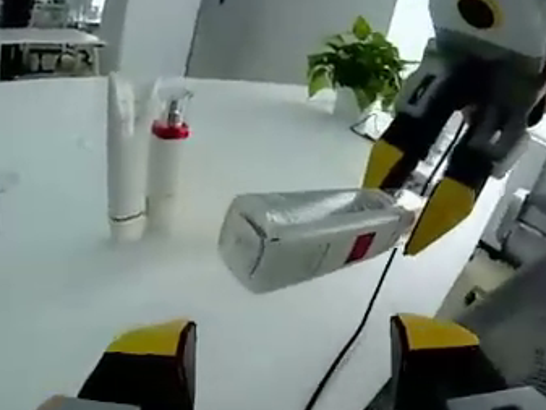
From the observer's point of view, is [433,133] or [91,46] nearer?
[433,133]

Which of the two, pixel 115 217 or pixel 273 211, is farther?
pixel 115 217

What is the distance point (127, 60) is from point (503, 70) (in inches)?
114.53

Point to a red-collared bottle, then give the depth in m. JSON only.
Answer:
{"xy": [169, 161], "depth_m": 0.356}

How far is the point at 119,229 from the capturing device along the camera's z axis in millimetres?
350

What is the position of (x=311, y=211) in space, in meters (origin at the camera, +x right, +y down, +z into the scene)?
(0.014, 0.002, 0.119)

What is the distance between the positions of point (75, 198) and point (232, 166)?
29.5 cm

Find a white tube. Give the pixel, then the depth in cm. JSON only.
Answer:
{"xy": [125, 153], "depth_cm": 30.5}

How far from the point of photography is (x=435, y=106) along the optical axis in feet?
0.60

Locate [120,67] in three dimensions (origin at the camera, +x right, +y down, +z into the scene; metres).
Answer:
(-1.279, -1.102, 2.471)

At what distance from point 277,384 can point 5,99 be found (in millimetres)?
887

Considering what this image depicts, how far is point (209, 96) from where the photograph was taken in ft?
3.53

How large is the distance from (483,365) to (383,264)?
386 millimetres

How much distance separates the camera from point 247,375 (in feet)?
0.84

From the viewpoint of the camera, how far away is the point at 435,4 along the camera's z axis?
15.5 centimetres

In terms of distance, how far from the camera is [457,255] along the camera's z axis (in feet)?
1.63

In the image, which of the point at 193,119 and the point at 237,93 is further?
the point at 237,93

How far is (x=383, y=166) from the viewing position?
0.625ft

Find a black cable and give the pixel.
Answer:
(315, 397)

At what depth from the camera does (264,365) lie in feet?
0.88
